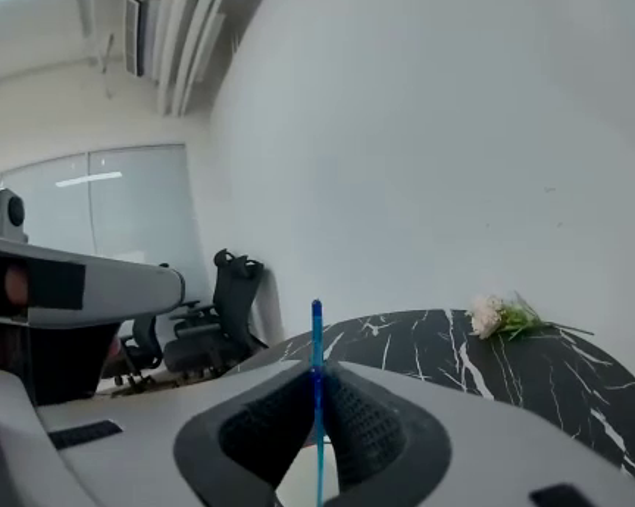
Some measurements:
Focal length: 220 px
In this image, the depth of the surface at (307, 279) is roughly 1.235 metres.
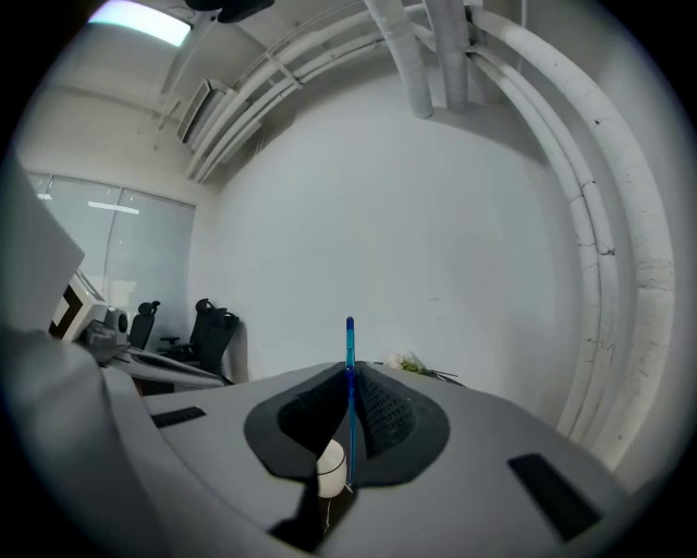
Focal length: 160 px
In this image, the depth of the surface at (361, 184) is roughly 0.868 metres.
